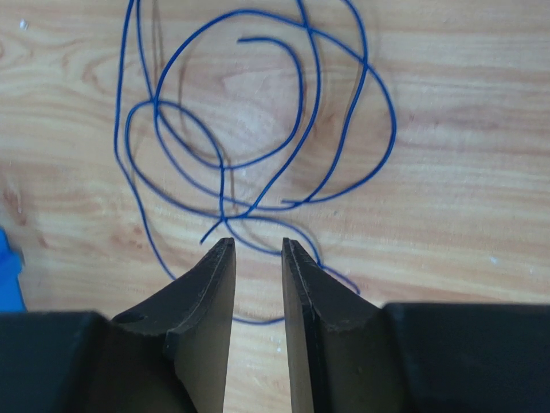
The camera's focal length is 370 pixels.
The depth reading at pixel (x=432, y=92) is 16.7 centimeters.
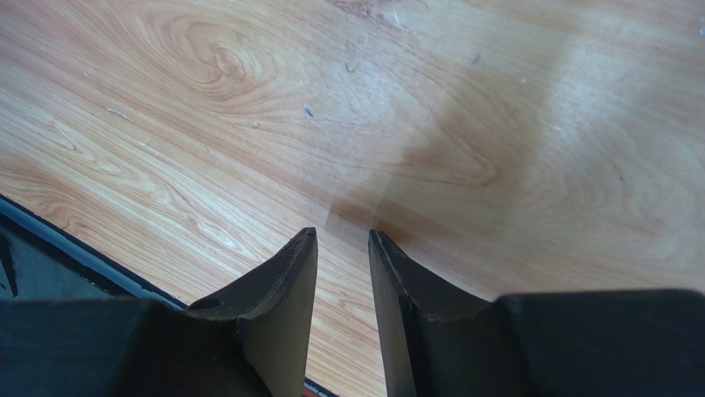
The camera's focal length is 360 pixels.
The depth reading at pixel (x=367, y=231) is 15.2 centimeters.
